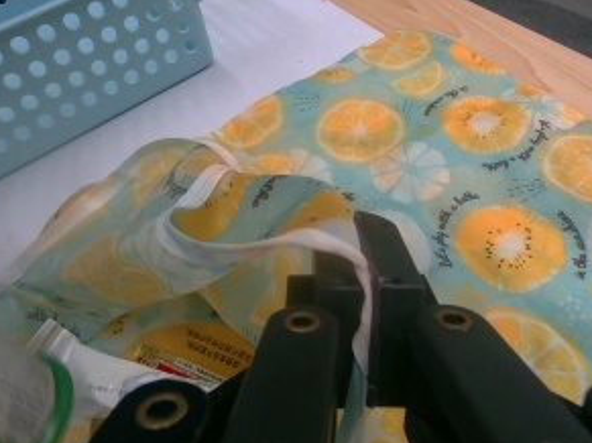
1. How far back from the lens is pixel column 41, row 92, in cm? Roughly is fine. Leave out the unit.
26
2. Tell me how far into the scene pixel column 263, row 437 sits, measured from the camera. Give it in cm. Roughly is fine. Leave out the unit.
5
3. What distance is the orange-slice-print fabric bag at column 511, row 183 from the camera at, in cm? Roughly is fine. Leave out the unit.
22
4. what is distance of pixel column 548, row 279 to the camera
Give it in cm. Roughly is fine. Leave out the unit.
19
5. What's the straight distance from the orange-slice-print fabric bag at column 511, row 183 over to pixel column 70, row 78, in cm? Roughly is fine. Leave out the unit.
26
6. the depth at pixel column 70, row 78, in cm? Roughly is fine. Leave out the unit.
27
7. Could you work out the distance between pixel column 106, row 153 and pixel column 367, row 143, in cm? Roughly is fine. Leave out the unit.
17
8. Not the pixel distance, the real one: how far is pixel column 548, row 279 from pixel column 41, row 92, in cm? Roughly is fine. Leave out the unit.
29
